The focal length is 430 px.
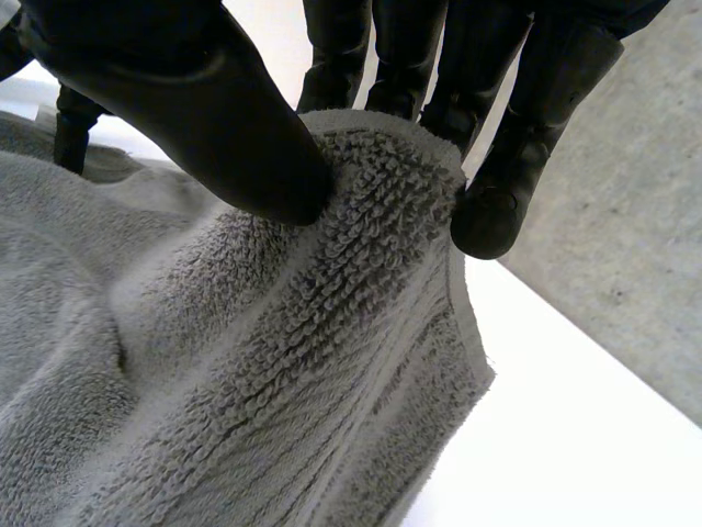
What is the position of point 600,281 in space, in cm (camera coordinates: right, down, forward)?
(37.1, 3.2, 62.8)

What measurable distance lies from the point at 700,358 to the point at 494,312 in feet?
0.854

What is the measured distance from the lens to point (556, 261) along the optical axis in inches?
26.42

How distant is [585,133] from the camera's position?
0.620m

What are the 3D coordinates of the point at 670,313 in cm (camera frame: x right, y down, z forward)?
(43.1, 7.1, 57.0)

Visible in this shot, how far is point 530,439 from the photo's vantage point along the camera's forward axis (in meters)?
0.448

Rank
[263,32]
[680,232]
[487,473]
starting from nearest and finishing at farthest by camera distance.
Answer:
[487,473], [680,232], [263,32]

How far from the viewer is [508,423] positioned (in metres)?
0.455

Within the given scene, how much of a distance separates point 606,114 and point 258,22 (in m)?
0.649

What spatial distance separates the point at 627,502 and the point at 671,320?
26.8 cm

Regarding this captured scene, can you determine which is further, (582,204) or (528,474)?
(582,204)

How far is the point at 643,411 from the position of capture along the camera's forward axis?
540 millimetres

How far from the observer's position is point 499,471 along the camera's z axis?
15.98 inches

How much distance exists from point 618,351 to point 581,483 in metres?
0.268

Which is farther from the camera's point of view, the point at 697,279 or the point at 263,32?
the point at 263,32

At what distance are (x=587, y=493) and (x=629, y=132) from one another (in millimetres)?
457

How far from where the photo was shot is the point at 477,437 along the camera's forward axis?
0.428 meters

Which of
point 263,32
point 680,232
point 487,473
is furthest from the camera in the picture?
point 263,32

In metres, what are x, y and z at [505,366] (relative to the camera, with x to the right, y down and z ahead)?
(0.191, 0.129, 0.522)

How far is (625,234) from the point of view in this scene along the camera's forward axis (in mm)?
598

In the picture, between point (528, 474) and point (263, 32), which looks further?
point (263, 32)

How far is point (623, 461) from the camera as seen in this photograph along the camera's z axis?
46.0 centimetres

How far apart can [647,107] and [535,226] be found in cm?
21.6
